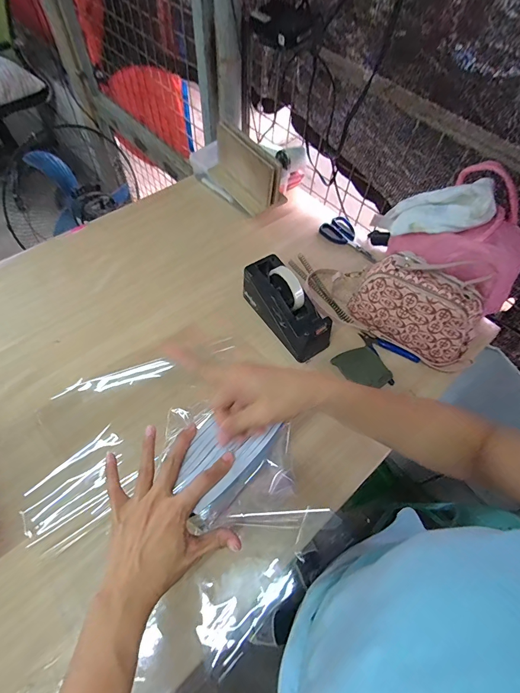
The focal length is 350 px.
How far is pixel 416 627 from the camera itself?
0.20 metres

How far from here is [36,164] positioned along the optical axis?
1004 mm

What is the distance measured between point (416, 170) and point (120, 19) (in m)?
1.19

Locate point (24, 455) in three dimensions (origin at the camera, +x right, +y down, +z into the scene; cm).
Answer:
(-38.4, 17.8, 57.2)

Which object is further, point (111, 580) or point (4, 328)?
point (4, 328)

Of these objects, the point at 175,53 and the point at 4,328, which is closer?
the point at 4,328

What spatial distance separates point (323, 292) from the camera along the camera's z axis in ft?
2.63

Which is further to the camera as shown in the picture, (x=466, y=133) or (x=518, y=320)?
(x=518, y=320)

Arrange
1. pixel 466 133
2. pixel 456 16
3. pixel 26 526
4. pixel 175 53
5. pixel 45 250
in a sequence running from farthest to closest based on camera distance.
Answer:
pixel 175 53
pixel 45 250
pixel 466 133
pixel 456 16
pixel 26 526

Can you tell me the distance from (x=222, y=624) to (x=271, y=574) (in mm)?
90

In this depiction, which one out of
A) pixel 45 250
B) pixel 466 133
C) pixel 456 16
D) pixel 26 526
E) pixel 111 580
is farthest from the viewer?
pixel 45 250

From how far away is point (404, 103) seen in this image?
70.5 centimetres

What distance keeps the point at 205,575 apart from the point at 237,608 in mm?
62

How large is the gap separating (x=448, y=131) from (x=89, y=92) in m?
1.80

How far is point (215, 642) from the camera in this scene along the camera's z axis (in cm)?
47.0

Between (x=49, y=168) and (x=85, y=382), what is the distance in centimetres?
75.9

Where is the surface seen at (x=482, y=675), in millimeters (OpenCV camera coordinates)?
(111, 164, 175)

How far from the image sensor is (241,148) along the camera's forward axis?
790 mm

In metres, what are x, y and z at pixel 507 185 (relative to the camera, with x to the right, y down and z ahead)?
(0.456, -0.298, 0.647)

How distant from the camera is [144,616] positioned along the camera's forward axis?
0.975 feet

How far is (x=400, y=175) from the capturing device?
31.67 inches

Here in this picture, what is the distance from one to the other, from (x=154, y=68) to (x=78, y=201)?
555 millimetres

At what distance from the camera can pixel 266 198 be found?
823 millimetres
